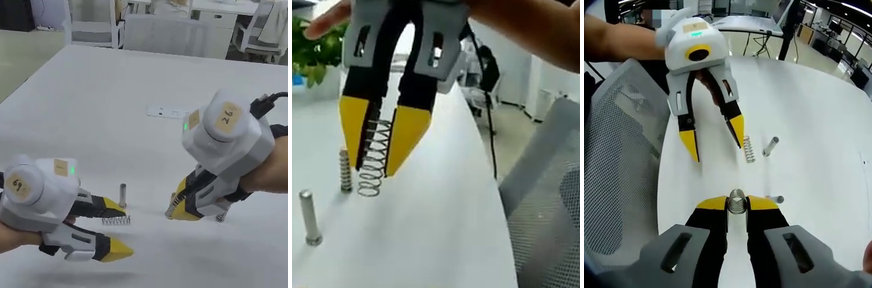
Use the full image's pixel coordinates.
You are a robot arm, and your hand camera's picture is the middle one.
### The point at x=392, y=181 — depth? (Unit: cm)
31.9

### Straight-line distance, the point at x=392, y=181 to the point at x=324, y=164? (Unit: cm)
11.5

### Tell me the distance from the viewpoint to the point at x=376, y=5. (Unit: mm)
148

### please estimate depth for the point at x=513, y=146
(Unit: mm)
3044

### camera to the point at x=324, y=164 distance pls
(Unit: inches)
13.2

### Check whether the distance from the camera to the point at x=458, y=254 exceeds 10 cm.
yes

